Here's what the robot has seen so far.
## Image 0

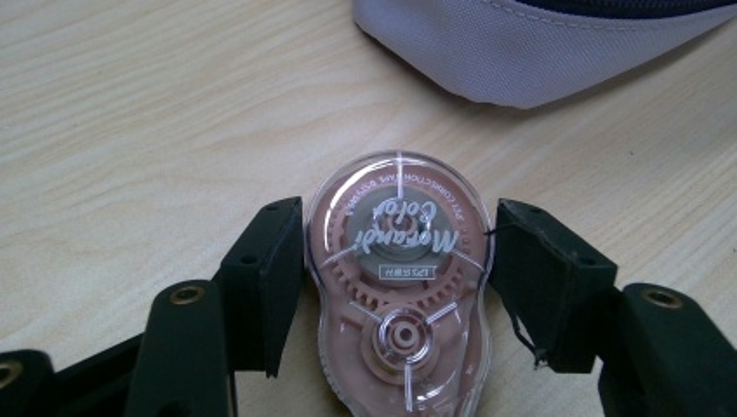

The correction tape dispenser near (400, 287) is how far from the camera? roughly 0.084 m
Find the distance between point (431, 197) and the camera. roughly 0.091 m
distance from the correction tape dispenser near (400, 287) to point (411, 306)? roughly 0.005 m
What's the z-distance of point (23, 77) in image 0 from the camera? roughly 0.147 m
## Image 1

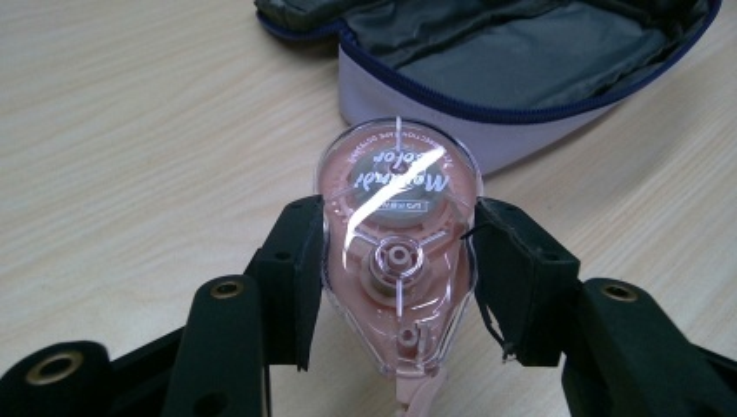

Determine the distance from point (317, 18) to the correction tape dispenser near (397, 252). roughly 0.172 m
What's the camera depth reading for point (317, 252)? roughly 0.090 m
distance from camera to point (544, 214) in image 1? roughly 0.178 m
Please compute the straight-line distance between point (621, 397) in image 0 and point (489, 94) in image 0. roughly 0.092 m
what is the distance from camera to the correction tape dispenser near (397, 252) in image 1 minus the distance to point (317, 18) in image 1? roughly -0.120 m
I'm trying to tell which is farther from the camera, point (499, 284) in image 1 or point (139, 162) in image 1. point (139, 162) in image 1
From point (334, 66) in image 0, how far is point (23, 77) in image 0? roughly 0.121 m
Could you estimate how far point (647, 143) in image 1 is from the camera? roughly 0.206 m
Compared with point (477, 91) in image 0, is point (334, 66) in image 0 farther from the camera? yes
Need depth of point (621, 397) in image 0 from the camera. roughly 0.062 m
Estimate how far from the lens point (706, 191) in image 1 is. roughly 0.186 m
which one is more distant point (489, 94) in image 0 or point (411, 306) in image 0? point (489, 94) in image 0
